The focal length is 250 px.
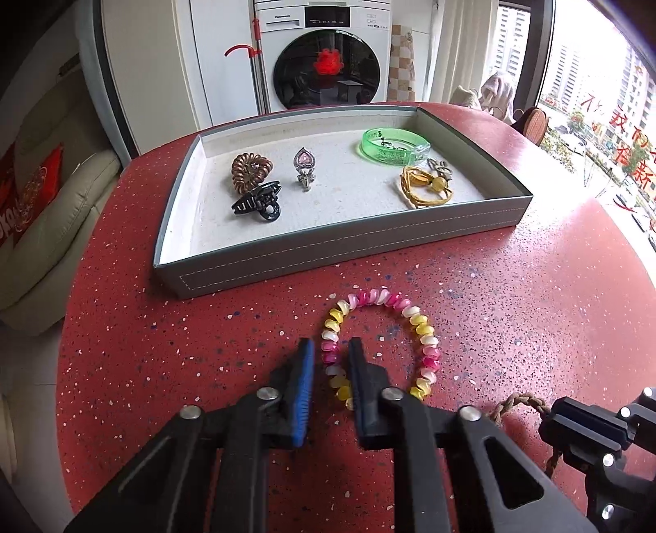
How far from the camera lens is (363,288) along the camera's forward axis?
0.154 meters

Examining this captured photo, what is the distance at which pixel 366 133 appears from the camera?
244mm

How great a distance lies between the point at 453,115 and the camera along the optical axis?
36.8cm

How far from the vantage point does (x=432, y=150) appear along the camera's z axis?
10.09 inches

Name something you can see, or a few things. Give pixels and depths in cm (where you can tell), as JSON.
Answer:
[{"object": "grey tray", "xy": [328, 254], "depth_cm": 15.3}, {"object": "brown spiral tie", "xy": [250, 169]}, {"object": "pink-and-yellow spiral hair tie", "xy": [381, 328]}, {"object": "green bangle", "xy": [395, 146]}]

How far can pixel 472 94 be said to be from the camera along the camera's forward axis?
59.2 cm

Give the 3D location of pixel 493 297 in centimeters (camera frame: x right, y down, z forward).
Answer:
(11.1, 1.1, 14.7)

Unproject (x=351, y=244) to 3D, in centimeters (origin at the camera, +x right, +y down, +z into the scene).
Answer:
(1.2, -2.2, 15.0)

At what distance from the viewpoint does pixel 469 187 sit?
21.3 cm

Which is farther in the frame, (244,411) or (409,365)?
(409,365)

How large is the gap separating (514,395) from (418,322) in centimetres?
7.2

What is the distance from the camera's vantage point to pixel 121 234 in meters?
0.198

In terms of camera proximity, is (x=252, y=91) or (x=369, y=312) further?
(x=252, y=91)

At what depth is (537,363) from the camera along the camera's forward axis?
0.118m

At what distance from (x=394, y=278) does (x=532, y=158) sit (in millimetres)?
396

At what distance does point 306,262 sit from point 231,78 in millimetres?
1160

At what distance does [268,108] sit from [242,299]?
951 millimetres
